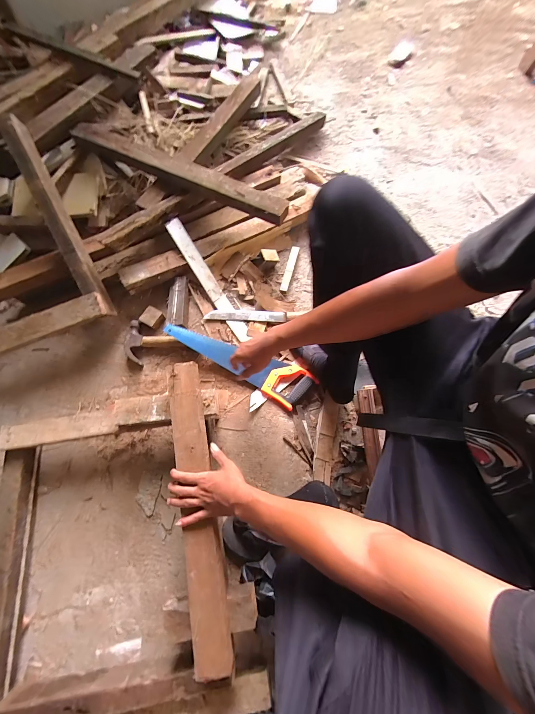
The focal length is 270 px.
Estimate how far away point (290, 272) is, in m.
0.868
